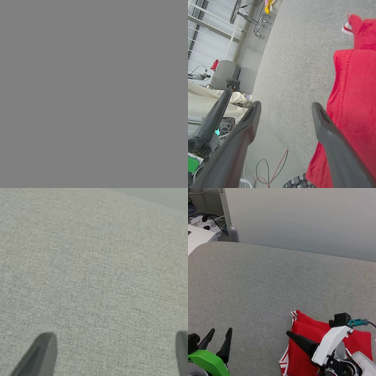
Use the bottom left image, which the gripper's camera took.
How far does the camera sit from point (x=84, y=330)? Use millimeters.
Its depth is about 240 mm.
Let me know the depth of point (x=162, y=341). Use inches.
About 9.7 in from the camera.
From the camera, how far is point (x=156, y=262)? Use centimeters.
I'd estimate 32.7 cm.
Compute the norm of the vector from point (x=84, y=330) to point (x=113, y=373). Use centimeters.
The distance is about 4.3 cm.
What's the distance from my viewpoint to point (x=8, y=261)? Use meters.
Close to 0.286 m.
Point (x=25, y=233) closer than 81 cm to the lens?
yes
